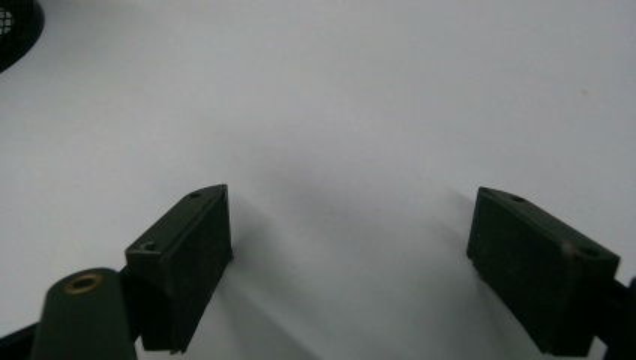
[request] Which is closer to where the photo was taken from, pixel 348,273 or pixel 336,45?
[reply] That would be pixel 348,273.
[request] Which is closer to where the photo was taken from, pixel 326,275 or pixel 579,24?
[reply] That would be pixel 326,275.
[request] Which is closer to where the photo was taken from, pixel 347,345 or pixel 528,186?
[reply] That would be pixel 347,345.
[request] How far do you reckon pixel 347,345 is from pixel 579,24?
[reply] approx 18 centimetres
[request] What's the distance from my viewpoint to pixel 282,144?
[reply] The depth is 11 centimetres.
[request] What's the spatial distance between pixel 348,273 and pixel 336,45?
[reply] About 11 centimetres apart.
